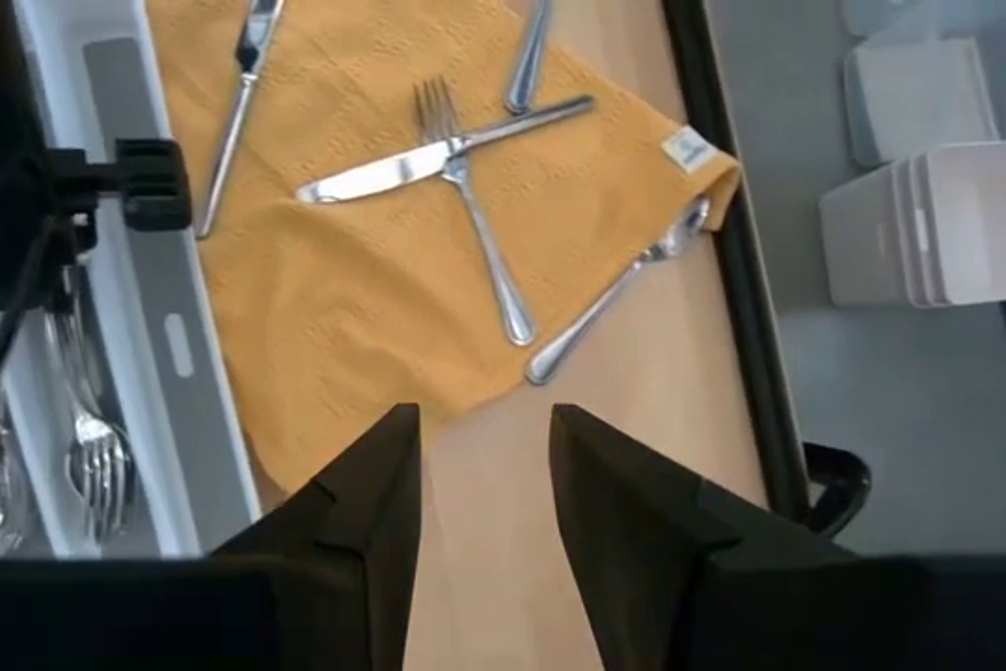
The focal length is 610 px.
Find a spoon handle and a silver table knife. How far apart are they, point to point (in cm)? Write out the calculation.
Spoon handle: at (546, 362), depth ≈ 42.7 cm
Silver table knife: at (418, 164), depth ≈ 41.8 cm
Gap in the image plane ≈ 16.4 cm
Depth gap = 42.7 - 41.8 = 0.9 cm
Straight-line distance = √(gap in the image plane² + depth gap²) = √(16.4² + 0.9²) = 16.4 cm
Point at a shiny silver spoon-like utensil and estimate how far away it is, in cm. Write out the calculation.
Location: (666, 250)
Opposite edges: (529, 380), (710, 203)
Apparent span = √((710 - 529)² + (380 - 203)²) = 253 px
True span ≈ 18.1 cm
Depth = focal length · true span / apparent span = 610 · 18.1 / 253 = 43.6 cm
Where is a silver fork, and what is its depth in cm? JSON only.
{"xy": [435, 101], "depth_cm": 42.1}
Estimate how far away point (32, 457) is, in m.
0.352
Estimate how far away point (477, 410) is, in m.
0.422
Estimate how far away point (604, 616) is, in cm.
8.2
